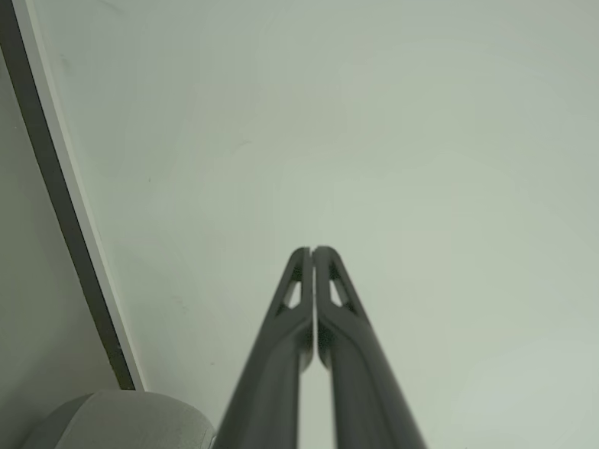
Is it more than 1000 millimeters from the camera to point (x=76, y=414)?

No.

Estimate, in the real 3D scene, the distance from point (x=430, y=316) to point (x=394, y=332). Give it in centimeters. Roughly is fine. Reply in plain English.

The 3D distance between point (x=430, y=316) and point (x=394, y=332) comes to 9 centimeters.

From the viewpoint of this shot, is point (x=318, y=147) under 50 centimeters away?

No.

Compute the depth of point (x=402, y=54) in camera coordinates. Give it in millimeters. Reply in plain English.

Point (x=402, y=54) lies at roughly 564 millimeters from the camera.

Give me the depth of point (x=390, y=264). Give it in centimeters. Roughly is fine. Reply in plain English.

The distance between the lens and point (x=390, y=264) is 74 centimeters.

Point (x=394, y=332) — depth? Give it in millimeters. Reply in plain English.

The estimated depth of point (x=394, y=332) from the camera is 822 millimeters.

